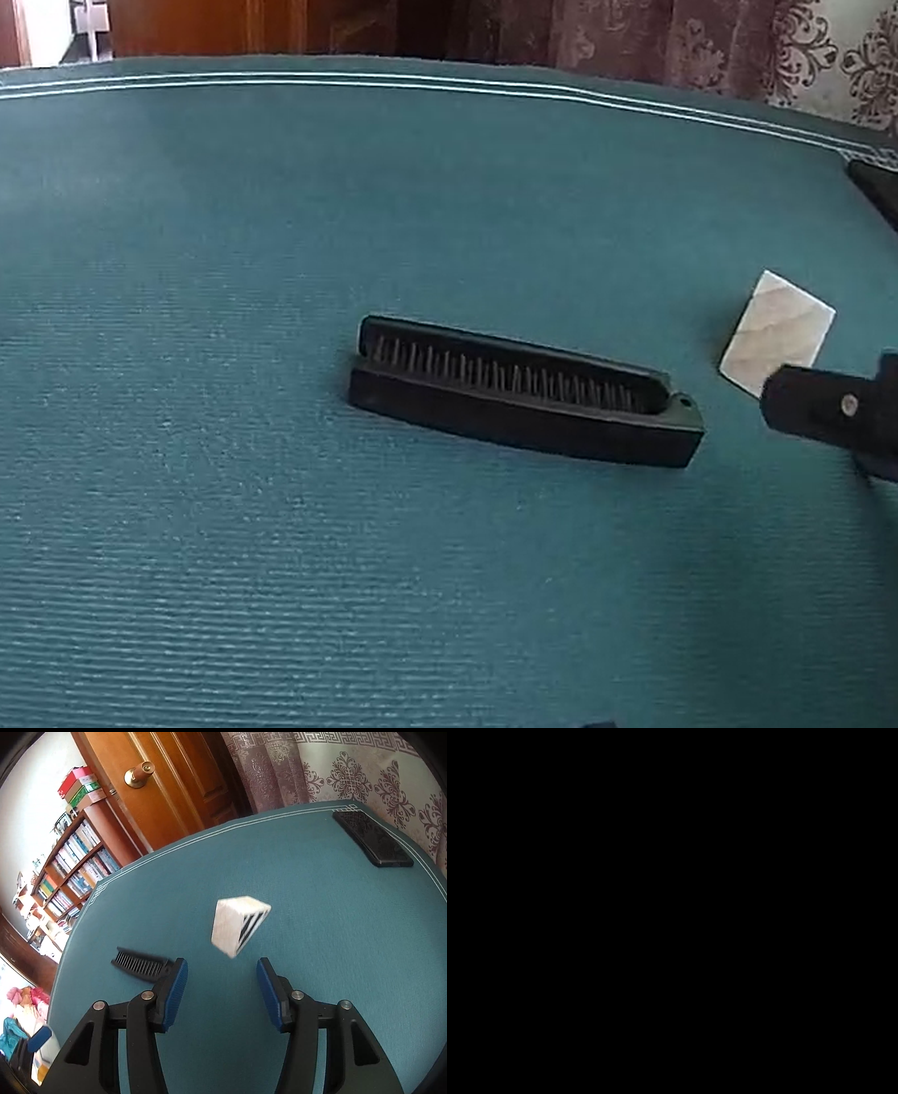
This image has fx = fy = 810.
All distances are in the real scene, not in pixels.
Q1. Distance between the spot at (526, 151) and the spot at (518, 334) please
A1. Approximately 15 centimeters.

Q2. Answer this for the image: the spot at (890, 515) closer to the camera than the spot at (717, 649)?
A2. No.

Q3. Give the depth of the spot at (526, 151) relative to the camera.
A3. Approximately 39 centimeters.

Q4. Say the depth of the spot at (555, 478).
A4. Approximately 22 centimeters.

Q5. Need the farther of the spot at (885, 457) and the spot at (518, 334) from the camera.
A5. The spot at (518, 334).

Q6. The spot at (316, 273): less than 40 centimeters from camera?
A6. Yes.

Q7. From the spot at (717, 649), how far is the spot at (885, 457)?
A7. Approximately 6 centimeters.

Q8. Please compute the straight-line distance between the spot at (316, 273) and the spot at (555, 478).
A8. Approximately 11 centimeters.

